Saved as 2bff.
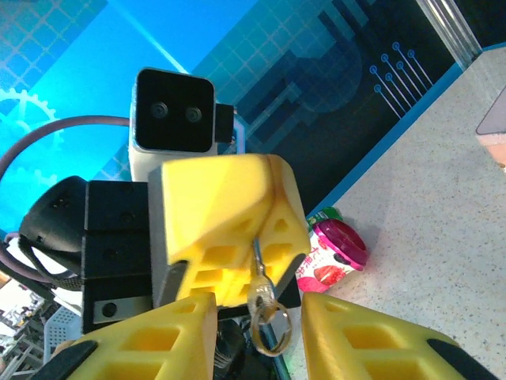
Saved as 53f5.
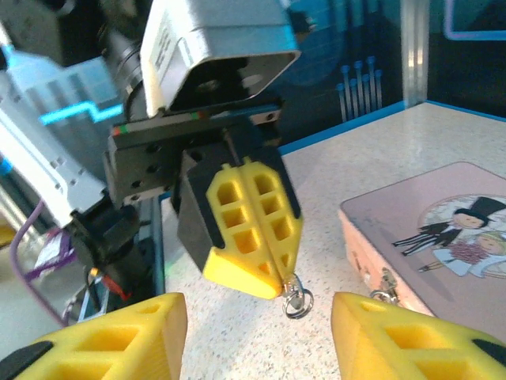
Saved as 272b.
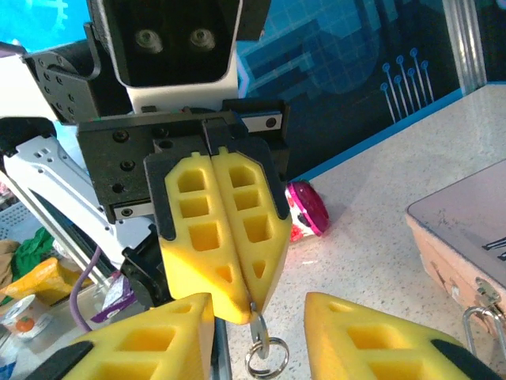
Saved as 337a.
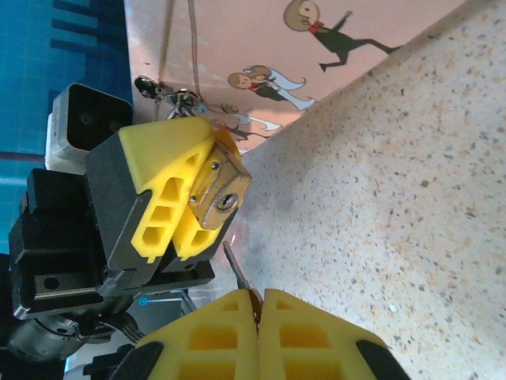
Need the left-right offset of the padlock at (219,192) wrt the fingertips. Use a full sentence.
The arm's lateral step to align the jaws with the padlock at (219,192) is 1.5 centimeters left.
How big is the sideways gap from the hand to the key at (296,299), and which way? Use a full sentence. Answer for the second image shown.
The left/right displacement of the key at (296,299) relative to the tool tip is 1.8 centimeters right.
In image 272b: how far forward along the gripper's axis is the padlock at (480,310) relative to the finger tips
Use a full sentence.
Projected onto the approach axis, the distance from the fingertips to the padlock at (480,310) comes to 10.1 centimeters.
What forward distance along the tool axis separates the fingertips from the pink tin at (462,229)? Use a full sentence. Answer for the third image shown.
In the gripper's forward direction, the gap from the tips to the pink tin at (462,229) measures 16.0 centimeters.
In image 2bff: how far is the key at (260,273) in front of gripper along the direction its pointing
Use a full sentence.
The fingertips would draw level with the key at (260,273) after a forward move of 0.6 centimeters.
